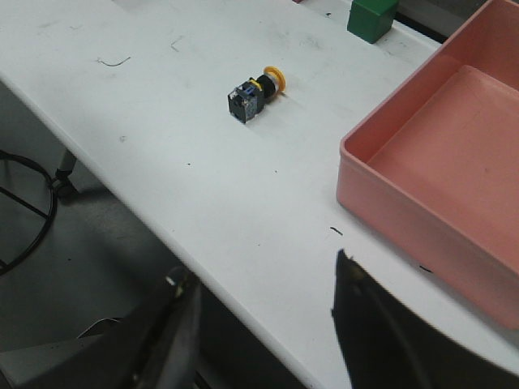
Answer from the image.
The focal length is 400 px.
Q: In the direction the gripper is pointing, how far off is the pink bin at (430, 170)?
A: approx. 35.1 cm
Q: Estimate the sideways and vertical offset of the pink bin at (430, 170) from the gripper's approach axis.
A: right: 19.7 cm; down: 7.8 cm
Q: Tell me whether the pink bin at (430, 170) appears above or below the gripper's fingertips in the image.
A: above
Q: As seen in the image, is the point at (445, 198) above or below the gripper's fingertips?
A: above
